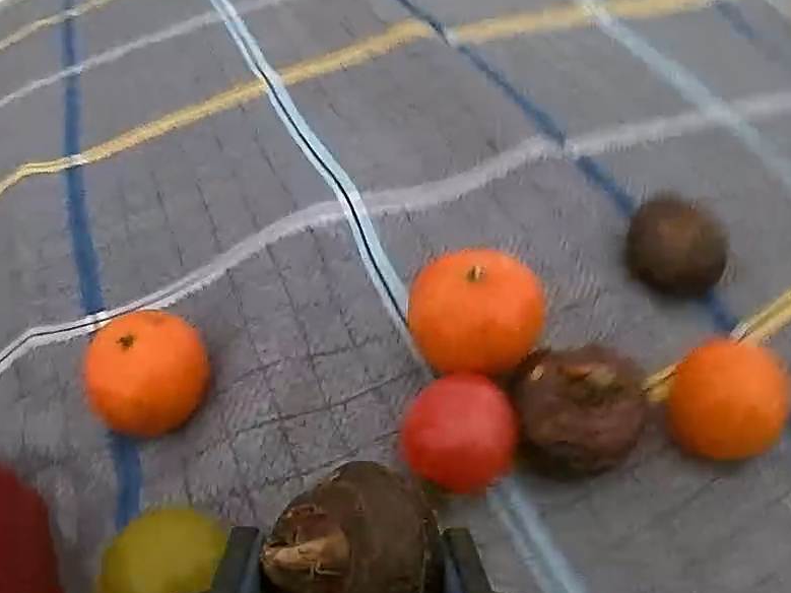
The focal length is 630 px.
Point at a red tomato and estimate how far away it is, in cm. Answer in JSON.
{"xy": [460, 427], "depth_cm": 15.4}
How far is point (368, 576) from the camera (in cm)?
10.1
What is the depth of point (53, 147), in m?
0.278
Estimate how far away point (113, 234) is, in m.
0.238
